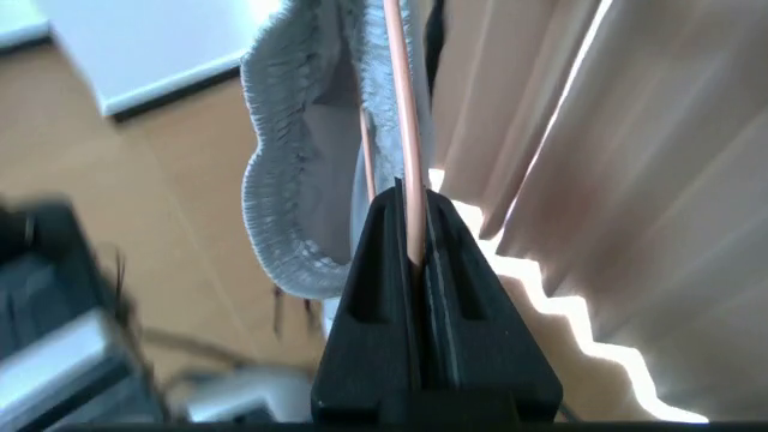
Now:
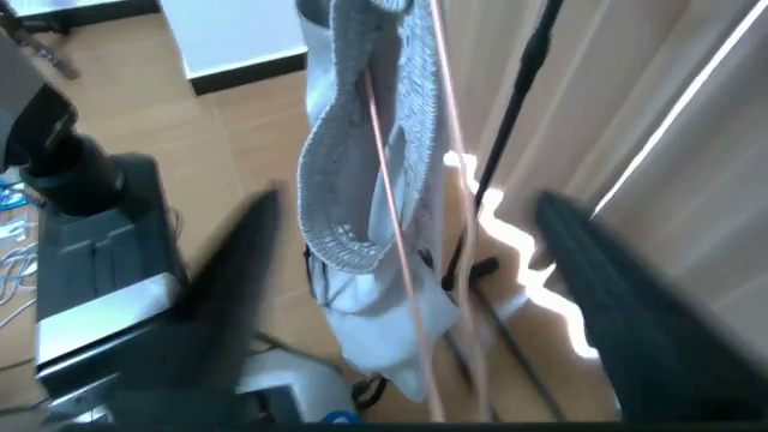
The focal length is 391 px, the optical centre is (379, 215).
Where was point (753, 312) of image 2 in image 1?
[674, 240]
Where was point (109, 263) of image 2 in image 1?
[31, 311]
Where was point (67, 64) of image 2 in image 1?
out of view
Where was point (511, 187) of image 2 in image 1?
[451, 166]
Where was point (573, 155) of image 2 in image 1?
[497, 125]
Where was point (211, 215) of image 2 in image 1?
[155, 247]
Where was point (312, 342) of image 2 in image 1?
[282, 354]
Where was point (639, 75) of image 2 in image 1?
[538, 40]
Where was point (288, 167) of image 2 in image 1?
[233, 184]
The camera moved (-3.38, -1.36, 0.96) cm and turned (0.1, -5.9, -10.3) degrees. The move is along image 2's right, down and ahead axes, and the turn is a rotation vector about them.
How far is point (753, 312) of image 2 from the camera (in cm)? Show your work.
Match in image 1: (674, 240)
Lens distortion: too large to triangulate
Estimated depth ≈ 72.4 cm
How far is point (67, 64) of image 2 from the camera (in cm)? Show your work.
Match in image 1: out of view, so can't triangulate
Estimated depth ≈ 189.7 cm
